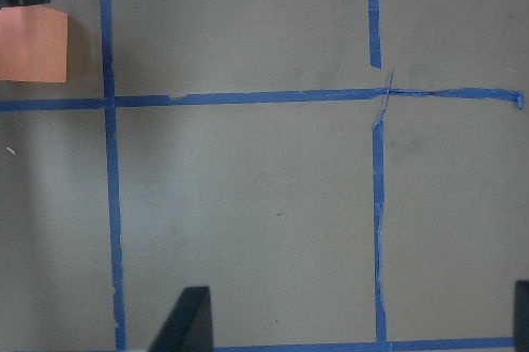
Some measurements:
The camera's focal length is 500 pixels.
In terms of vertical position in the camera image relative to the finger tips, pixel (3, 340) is further down.
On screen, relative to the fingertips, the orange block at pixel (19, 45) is higher.
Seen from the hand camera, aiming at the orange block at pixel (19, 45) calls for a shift up.
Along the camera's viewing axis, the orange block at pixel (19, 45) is 39 centimeters out.
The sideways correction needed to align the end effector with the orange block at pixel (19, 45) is 25 centimeters left.
